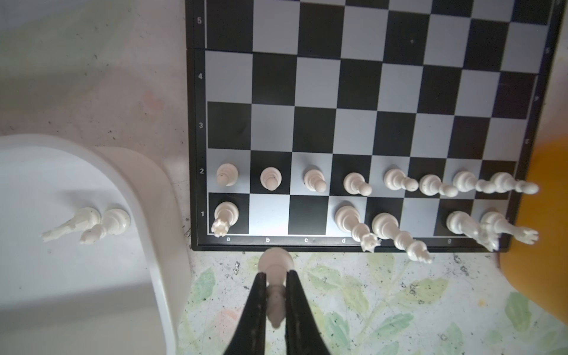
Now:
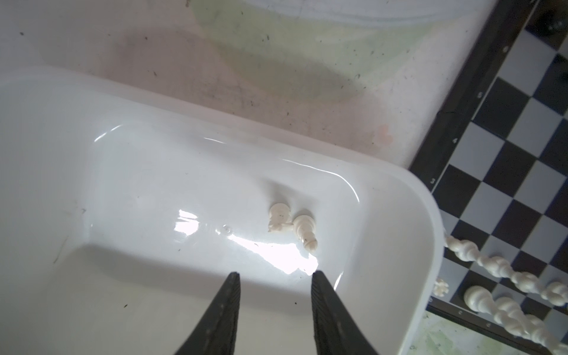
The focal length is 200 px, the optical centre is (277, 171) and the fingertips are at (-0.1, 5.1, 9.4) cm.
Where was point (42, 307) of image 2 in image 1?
out of view
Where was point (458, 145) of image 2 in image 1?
[206, 80]
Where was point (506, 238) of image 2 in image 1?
[310, 148]
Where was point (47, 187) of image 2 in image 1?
out of view
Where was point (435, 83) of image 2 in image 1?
[174, 28]
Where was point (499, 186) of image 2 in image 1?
[272, 101]
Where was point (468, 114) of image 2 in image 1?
[200, 44]
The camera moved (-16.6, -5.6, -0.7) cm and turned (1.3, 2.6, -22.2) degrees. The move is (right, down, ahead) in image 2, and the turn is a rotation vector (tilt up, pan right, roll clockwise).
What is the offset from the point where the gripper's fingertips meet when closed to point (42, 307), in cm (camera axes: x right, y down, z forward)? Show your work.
Same point in image 1: out of view, so can't triangulate
Depth ~ 13.2 cm
Right of the camera ~ -15.5 cm
Down from the camera ~ 8.5 cm
Offset = (right, down, depth) - fingertips = (-15.5, 8.5, 13.2) - (-0.1, 5.1, 9.4) = (-15.4, 3.4, 3.8) cm
Between the fingers? no
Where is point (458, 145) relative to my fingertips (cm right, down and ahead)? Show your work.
Same point in image 1: (206, 80)
Lens distortion: small
With the camera's turn undone = (206, 80) rotated by (-1.3, -2.6, 22.2) degrees = (236, 62)
Shift in x = 236 - 458 = -222 px
Pixels from centre = 236 - 277 = -41 px
Depth = (focal length * move right - pixels from centre * move ahead) / shift = (200 * (-16.6) - (-41) * (-0.7)) / (-222) = (-3320 - 28.7) / (-222) = -3348.7 / (-222) = 15.1 cm
Right of the camera ~ 13.8 cm
Down from the camera ~ -1.8 cm
Offset = (right, down, depth) - fingertips = (13.8, -1.8, 15.1) - (-0.1, 5.1, 9.4) = (13.9, -6.9, 5.7) cm
Between the fingers? no
